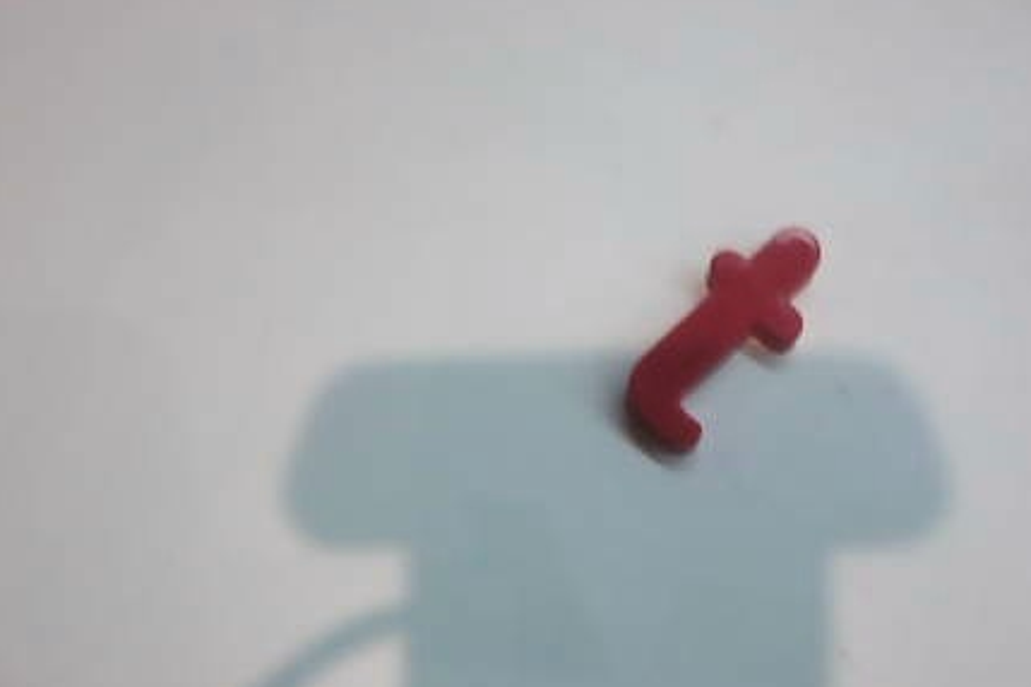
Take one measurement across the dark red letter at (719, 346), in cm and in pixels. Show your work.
Physical size: about 3.4 cm
Edges: (647, 447), (803, 231)
Size in the image = sqrt((803 - 647)^2 + (447 - 231)^2) = 266 px
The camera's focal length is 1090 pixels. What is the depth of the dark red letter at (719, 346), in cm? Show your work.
Depth = focal length * physical size / size in the image = 1090 * 3.4 / 266 = 13.9 cm
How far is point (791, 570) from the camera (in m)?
0.14
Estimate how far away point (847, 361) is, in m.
0.14
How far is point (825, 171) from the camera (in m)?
0.14
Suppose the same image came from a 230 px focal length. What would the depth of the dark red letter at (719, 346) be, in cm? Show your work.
Depth = focal length * physical size / size in the image = 230 * 3.4 / 266 = 2.9 cm
